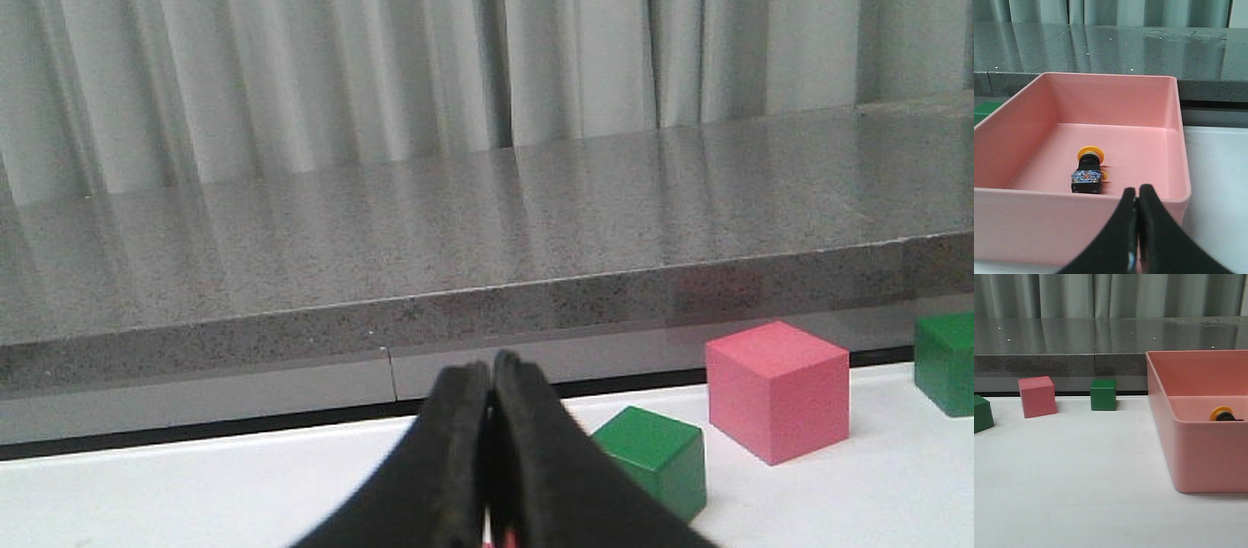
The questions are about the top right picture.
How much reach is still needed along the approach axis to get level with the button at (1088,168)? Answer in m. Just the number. 0.231
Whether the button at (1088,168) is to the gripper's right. No.
